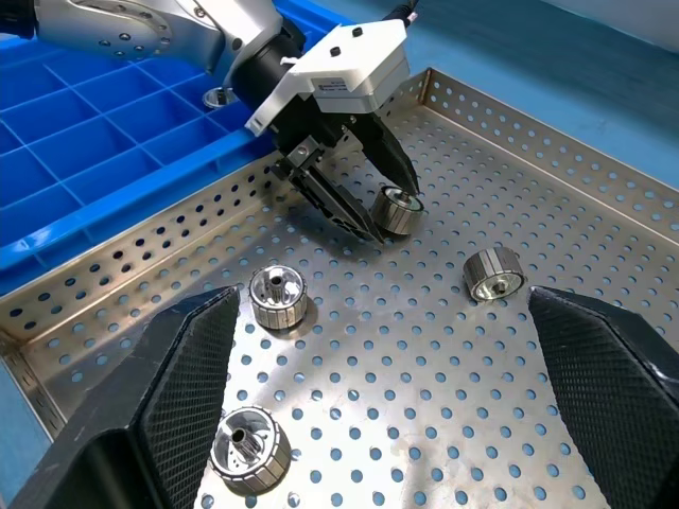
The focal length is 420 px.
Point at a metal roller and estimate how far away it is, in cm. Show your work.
Pixel: (493, 275)
Opposite edges: (467, 283), (519, 264)
Size in pixels = sqrt((519 - 467)^2 + (283 - 264)^2) = 55 px
Real size: about 3.3 cm
Distance = focal length * real size / size in pixels = 420 * 3.3 / 55 = 25.2 cm
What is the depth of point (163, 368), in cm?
6.6
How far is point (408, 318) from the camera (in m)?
0.269
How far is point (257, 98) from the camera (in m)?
0.256
